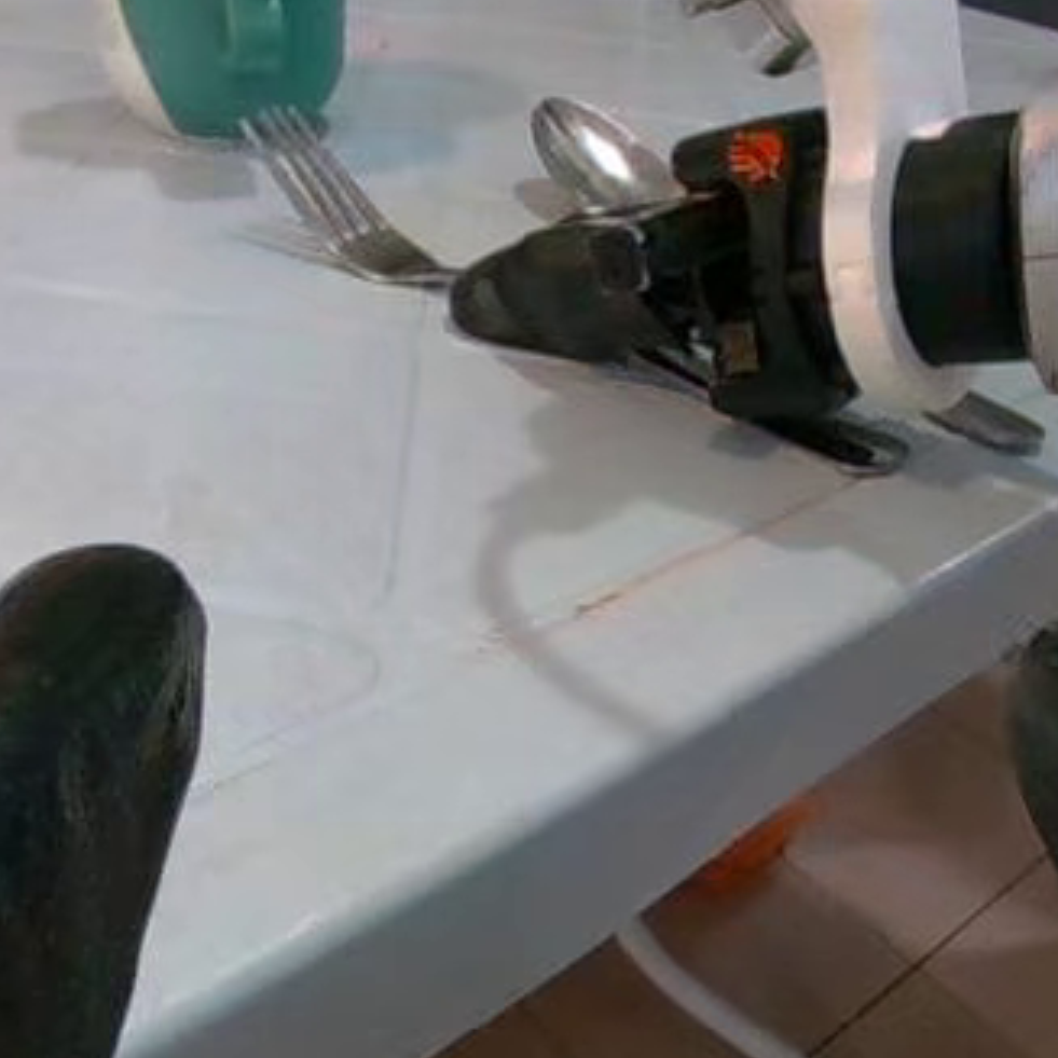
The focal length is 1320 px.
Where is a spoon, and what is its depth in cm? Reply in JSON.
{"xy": [593, 156], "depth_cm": 38.0}
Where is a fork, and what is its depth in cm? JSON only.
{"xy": [312, 176], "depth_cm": 37.6}
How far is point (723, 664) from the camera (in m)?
0.215
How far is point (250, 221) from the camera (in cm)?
36.1
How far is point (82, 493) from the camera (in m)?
0.244
